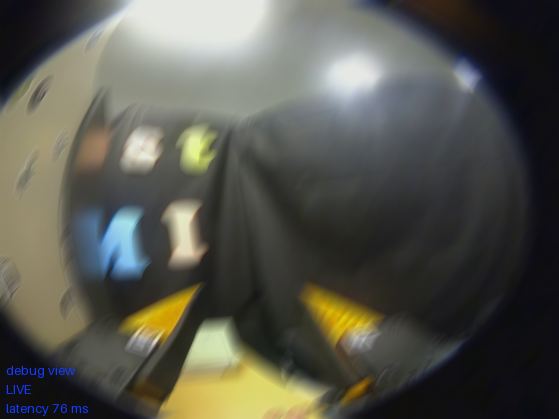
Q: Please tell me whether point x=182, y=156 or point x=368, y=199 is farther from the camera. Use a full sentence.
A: Given point x=182, y=156 and point x=368, y=199, the farther one from the lens is point x=182, y=156.
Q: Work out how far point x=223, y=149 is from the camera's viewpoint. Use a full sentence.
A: The distance between the camera and point x=223, y=149 comes out to 42.5 inches.
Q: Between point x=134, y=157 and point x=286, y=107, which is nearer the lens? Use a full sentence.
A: The nearer to the camera, of point x=286, y=107 and point x=134, y=157, is point x=134, y=157.
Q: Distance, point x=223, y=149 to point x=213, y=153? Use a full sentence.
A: As the crow flies, point x=223, y=149 to point x=213, y=153 is 3.3 inches.
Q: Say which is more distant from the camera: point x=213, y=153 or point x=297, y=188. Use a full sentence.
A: Out of point x=213, y=153 and point x=297, y=188, the one further from the camera is point x=213, y=153.
